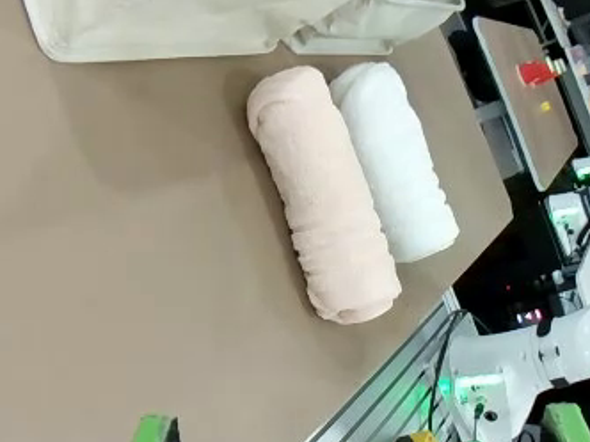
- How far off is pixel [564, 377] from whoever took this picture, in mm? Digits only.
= 936
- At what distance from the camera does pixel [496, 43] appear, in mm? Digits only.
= 2049
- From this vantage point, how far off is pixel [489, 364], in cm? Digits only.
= 99
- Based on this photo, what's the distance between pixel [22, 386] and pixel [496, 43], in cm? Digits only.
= 204
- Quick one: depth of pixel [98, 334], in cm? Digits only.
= 36
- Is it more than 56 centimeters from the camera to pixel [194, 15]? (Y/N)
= N
